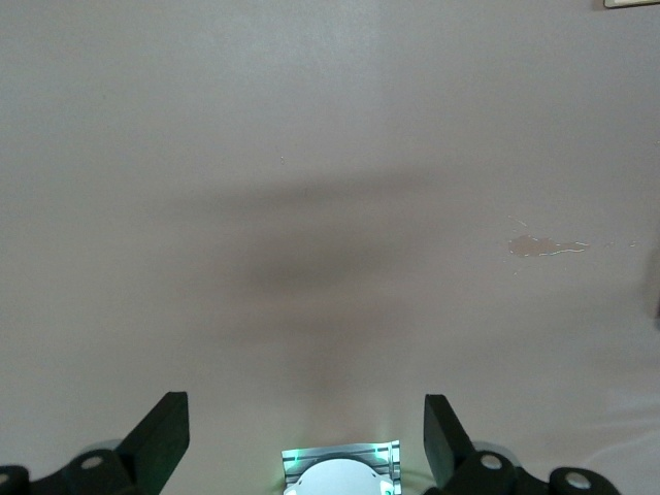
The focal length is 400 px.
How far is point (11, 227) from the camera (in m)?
0.494
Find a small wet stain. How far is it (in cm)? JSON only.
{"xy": [540, 244], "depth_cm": 54.0}
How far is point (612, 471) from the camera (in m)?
0.686
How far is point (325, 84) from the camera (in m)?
0.454
